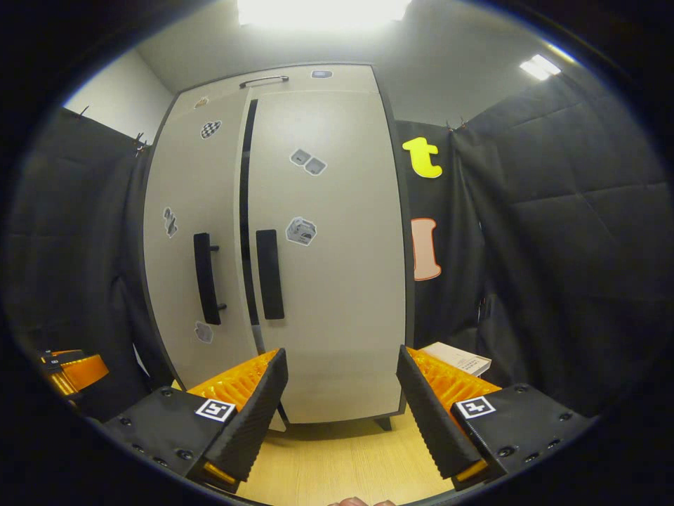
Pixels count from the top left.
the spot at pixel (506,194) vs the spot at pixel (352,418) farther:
The spot at pixel (506,194)
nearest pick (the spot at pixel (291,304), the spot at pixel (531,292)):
The spot at pixel (291,304)
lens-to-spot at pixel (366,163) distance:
353 mm
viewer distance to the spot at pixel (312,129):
346 mm
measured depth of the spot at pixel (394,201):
356 mm
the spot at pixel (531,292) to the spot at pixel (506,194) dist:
477 mm
